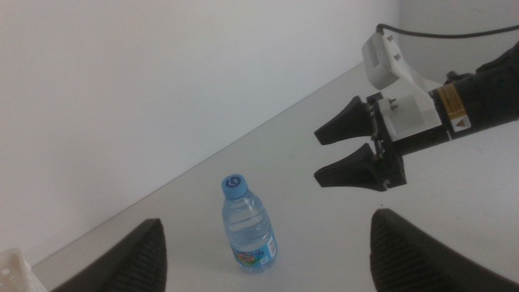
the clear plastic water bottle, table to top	0.168 m
